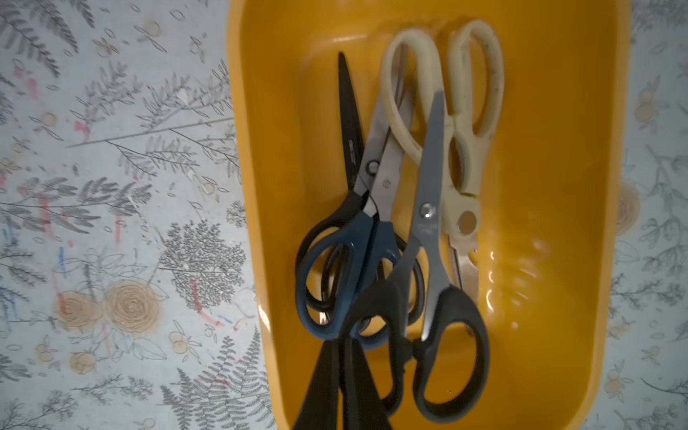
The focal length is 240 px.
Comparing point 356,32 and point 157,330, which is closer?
point 356,32

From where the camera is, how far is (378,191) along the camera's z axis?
0.463 feet

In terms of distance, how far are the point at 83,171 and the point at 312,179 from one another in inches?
6.00

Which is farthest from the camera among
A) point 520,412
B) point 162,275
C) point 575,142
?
point 162,275

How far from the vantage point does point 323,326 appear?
0.437 ft

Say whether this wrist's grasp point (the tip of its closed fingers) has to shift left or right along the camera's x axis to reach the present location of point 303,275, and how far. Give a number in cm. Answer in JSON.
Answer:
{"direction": "left", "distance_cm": 2.1}

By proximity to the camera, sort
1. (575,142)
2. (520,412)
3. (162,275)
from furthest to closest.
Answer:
1. (162,275)
2. (520,412)
3. (575,142)

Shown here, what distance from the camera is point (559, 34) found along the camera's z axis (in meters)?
0.119

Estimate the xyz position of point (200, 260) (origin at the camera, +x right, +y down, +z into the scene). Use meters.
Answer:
(-0.099, 0.030, 0.171)

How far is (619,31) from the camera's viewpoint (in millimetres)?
98

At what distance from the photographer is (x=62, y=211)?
163 mm

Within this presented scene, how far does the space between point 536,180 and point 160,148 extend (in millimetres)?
236

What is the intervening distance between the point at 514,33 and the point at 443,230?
11.3 centimetres

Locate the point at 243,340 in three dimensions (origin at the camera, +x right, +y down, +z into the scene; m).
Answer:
(-0.073, 0.087, 0.180)

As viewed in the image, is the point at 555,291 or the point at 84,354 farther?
the point at 84,354

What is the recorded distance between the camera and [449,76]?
14.3 centimetres

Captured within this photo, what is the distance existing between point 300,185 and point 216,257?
7.8cm

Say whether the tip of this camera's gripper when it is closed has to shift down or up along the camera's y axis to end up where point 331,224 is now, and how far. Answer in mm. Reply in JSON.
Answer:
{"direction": "up", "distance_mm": 45}

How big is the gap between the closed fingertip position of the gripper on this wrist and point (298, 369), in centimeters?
5.0

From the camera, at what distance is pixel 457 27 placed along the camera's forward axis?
14.4 cm

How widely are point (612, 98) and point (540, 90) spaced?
1.42 inches

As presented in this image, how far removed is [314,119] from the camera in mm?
155

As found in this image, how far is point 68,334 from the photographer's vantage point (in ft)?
0.574

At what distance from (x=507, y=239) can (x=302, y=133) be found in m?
0.152

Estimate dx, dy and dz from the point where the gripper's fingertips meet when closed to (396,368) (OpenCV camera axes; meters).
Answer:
(0.022, 0.007, 0.001)

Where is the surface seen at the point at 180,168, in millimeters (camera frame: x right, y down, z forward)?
(-107, -29, 162)

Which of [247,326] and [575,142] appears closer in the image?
[575,142]
